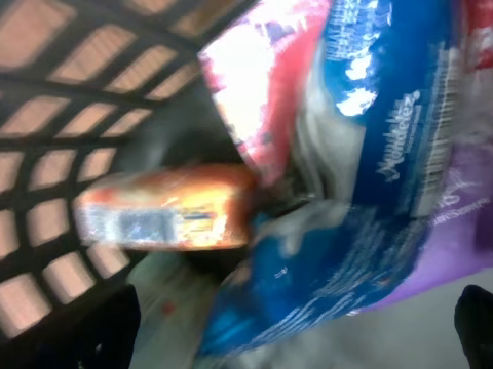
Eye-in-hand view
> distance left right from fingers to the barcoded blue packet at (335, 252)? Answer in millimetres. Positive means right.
11
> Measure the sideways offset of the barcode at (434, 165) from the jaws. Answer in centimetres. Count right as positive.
3.4
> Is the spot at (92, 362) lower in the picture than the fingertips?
yes
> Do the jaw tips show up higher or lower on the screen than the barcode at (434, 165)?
lower
